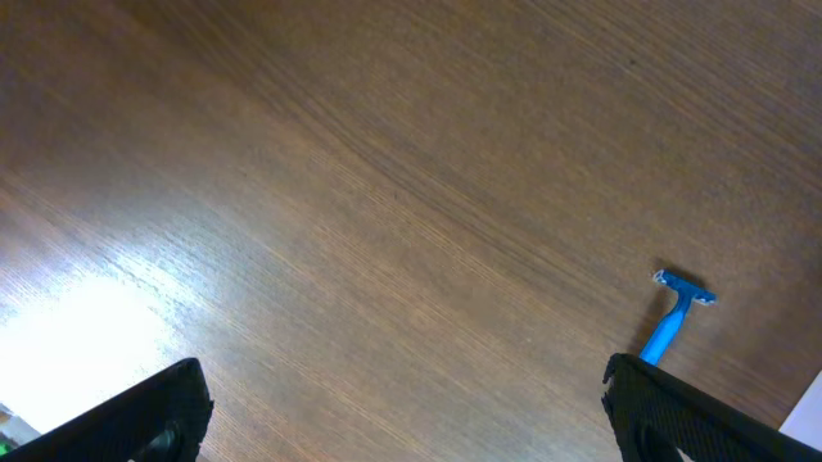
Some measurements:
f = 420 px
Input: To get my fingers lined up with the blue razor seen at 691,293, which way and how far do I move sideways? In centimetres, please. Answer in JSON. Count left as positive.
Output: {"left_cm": -20.8}
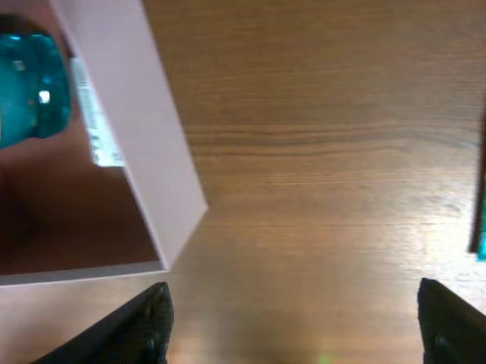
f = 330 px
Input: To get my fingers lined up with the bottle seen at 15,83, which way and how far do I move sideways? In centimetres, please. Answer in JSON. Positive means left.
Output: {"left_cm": 19.0}
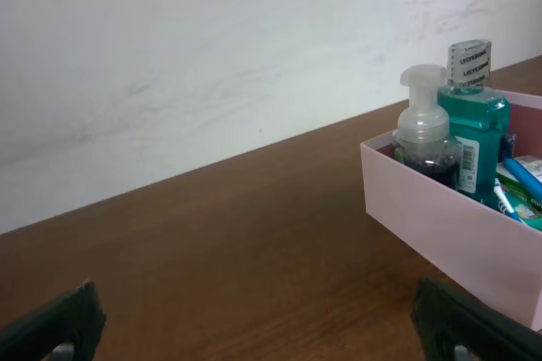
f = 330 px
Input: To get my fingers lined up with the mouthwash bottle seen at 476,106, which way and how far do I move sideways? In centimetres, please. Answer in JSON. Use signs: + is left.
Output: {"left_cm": -18.4}
